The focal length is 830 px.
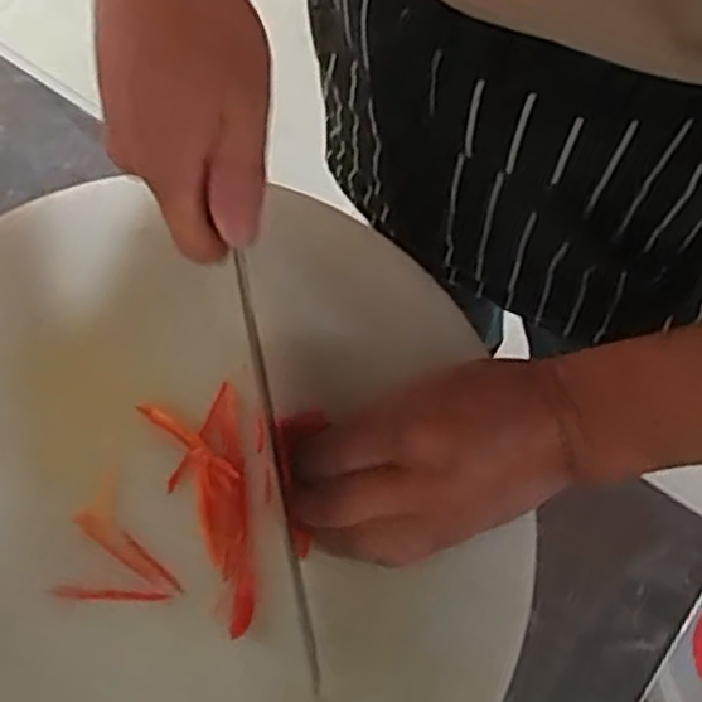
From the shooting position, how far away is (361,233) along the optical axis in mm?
460

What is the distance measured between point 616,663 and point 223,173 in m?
0.297

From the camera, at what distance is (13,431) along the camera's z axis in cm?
42.5

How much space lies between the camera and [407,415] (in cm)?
36.2

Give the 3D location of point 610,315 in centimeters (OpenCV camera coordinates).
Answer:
(17.9, -2.5, 58.8)

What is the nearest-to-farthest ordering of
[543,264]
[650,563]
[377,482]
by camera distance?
[377,482] → [650,563] → [543,264]

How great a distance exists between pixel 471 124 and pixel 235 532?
0.757 feet

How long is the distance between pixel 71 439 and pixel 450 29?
0.892ft

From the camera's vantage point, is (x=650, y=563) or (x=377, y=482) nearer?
(x=377, y=482)

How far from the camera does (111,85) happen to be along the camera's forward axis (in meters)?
0.338

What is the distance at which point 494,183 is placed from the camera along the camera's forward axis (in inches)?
17.30

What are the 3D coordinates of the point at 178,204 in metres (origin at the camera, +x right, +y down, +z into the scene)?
(-0.071, -0.060, 0.339)

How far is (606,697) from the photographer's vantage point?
40.7cm

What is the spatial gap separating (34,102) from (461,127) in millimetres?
268

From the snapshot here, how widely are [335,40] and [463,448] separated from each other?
27.0cm

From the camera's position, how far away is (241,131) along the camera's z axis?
0.335 metres

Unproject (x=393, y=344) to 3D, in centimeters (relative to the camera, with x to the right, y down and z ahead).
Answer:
(2.3, -0.4, 45.3)

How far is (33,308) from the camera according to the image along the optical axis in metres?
0.443

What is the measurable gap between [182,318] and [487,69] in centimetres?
19.9

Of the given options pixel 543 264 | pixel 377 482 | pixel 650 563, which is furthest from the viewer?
pixel 543 264

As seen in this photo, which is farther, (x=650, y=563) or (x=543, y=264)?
(x=543, y=264)

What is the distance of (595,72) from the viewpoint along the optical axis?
1.110 feet
